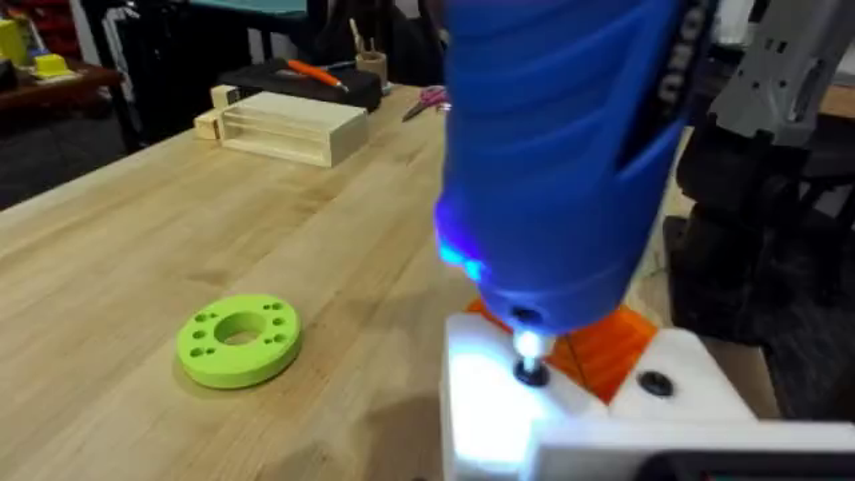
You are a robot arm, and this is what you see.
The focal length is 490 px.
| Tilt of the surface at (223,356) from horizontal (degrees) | 3° |
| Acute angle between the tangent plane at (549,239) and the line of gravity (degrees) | 10° |
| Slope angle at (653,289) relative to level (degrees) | 0° |
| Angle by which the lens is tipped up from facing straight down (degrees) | 57° |
